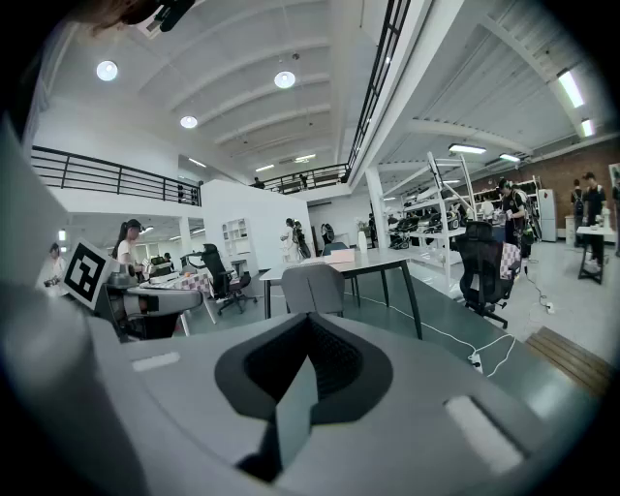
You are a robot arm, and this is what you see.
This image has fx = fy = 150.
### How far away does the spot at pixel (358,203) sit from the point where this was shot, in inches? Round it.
245 inches

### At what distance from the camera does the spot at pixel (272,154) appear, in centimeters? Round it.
773 centimeters

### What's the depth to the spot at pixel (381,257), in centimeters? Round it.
109 centimeters

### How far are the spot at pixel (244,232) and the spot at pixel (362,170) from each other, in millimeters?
3992 millimeters

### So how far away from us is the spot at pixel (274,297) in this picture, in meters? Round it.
2.54 meters

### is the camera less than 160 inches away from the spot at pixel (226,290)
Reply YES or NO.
YES

